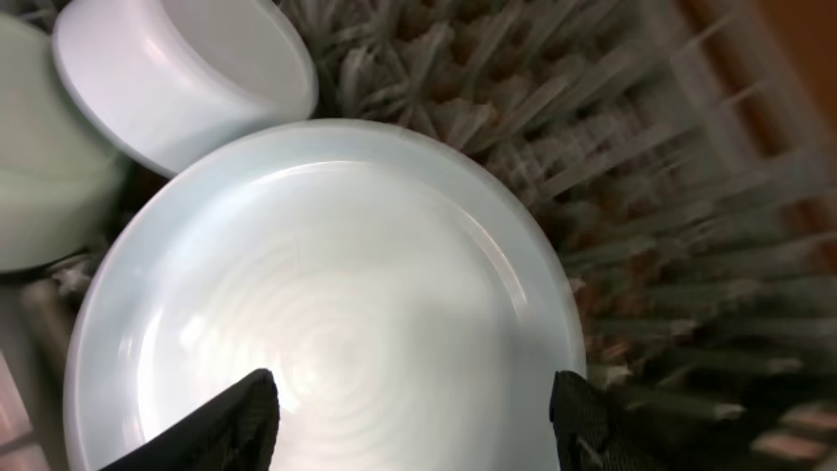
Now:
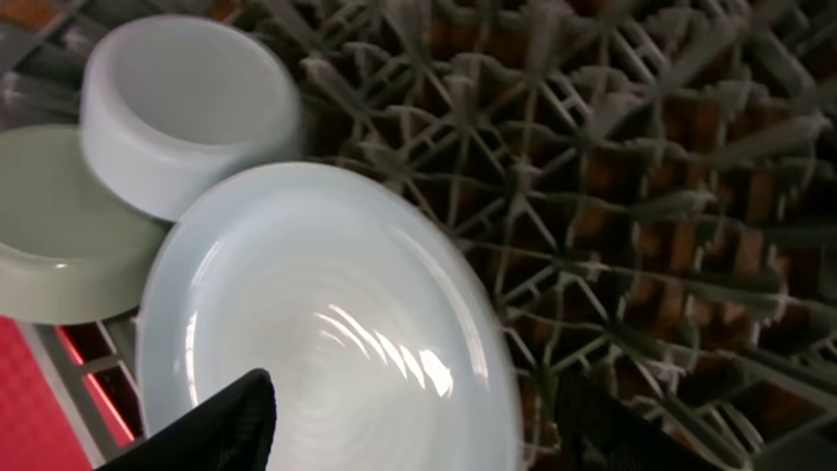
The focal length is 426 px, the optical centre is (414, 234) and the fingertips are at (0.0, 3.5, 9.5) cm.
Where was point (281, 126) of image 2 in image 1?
[304, 101]
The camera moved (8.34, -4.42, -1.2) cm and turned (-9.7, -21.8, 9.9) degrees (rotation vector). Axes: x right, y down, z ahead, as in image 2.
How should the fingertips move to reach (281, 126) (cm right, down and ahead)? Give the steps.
In image 1: (304, 101)
Lens distortion: small
Corrected for the turn = (304, 101) rotated by (9.7, 21.8, -9.9) degrees = (438, 31)
Disparity in x = 438 − 281 = 157 px
Pixels from centre = 438 − 414 = 24 px
Depth = (focal length × move right − pixels from centre × move ahead) ÷ disparity = (426 × 8.34 − 24 × (-1.2)) ÷ 157 = (3552.84 − (-28.8)) ÷ 157 = 3581.64 ÷ 157 = 22.8 cm
Right of the camera = (x − centre x) × depth ÷ focal length = (281 − 414) × 22.8 ÷ 426 = -7.1 cm
Down from the camera = (y − centre y) × depth ÷ focal length = (126 − 234) × 22.8 ÷ 426 = -5.8 cm
Offset = (right, down, depth) − fingertips = (-7.1, -5.8, 22.8) − (0.0, 3.5, 9.5) = (-7.1, -9.3, 13.3) cm
Would closing now pinch that exact spot? no
